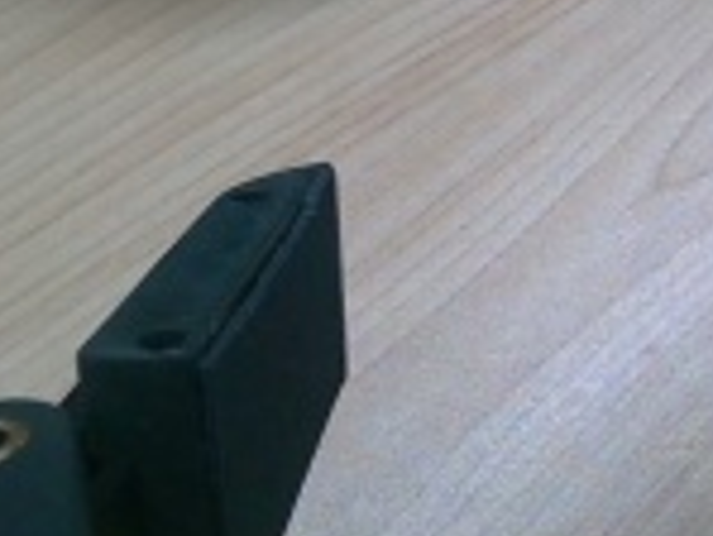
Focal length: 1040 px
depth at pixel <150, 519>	3.0 inches
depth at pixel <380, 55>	8.3 inches
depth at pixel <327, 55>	8.4 inches
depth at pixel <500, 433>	6.1 inches
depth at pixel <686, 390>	6.0 inches
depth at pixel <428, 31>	8.4 inches
